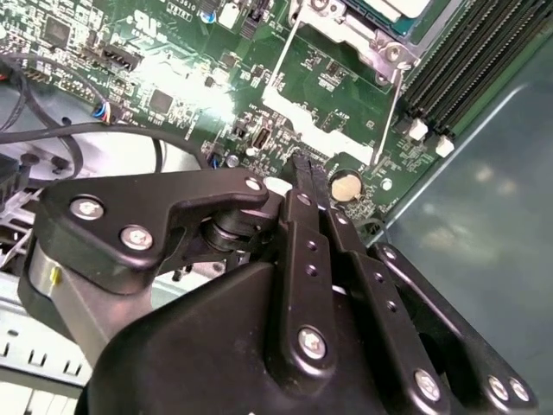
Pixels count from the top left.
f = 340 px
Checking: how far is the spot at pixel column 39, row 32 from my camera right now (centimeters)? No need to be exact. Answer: About 17 cm.
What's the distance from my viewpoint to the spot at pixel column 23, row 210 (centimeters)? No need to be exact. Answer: Maybe 19 cm.
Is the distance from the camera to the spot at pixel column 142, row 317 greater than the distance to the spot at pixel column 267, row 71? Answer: No
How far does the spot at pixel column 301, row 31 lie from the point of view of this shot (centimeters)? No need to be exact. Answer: I'd say 17 cm.
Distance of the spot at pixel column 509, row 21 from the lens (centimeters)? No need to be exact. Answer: About 17 cm.
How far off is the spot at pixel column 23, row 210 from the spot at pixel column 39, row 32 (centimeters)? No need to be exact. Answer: Estimated: 10 cm.
